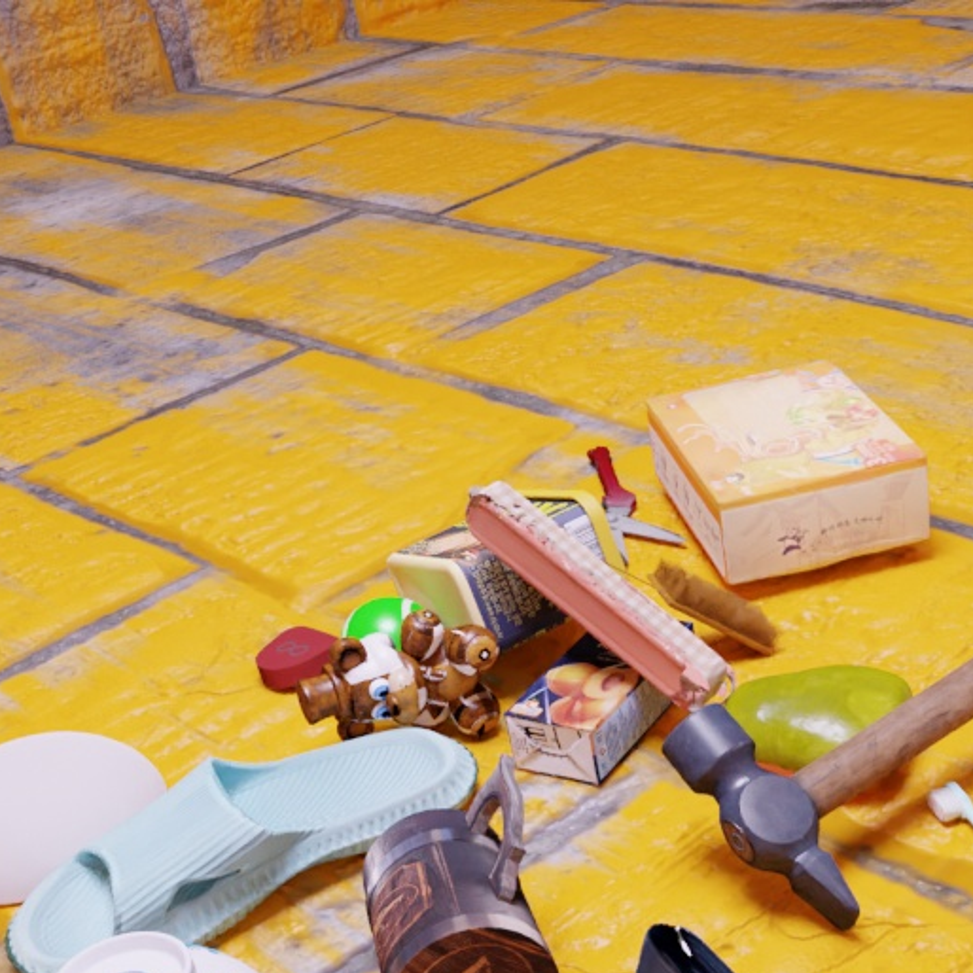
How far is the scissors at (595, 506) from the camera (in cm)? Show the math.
Edges: (594, 447), (676, 547)
Real size across the line of sight ≈ 9.7 cm
Size in pixels = √((676 − 594)² + (547 − 447)²) = 129 px
Focal length ≈ 1740 px
Depth = focal length × real size / size in pixels = 1740 × 9.7 / 129 = 130.8 cm
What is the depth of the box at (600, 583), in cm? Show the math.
Edges: (470, 491), (723, 698)
Real size across the line of sight ≈ 18.9 cm
Size in pixels = √((723 − 470)² + (698 − 491)²) = 327 px
Depth = focal length × real size / size in pixels = 1740 × 18.9 / 327 = 100.6 cm
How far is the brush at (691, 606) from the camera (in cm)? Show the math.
Edges: (620, 566), (778, 642)
Real size across the line of sight ≈ 10.8 cm
Size in pixels = √((778 − 620)² + (642 − 566)²) = 175 px
Depth = focal length × real size / size in pixels = 1740 × 10.8 / 175 = 107.4 cm
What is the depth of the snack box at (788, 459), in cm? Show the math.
Edges: (669, 498), (914, 443)
Real size across the line of sight ≈ 17.5 cm
Size in pixels = √((914 − 669)² + (498 − 443)²) = 251 px
Depth = focal length × real size / size in pixels = 1740 × 17.5 / 251 = 121.3 cm
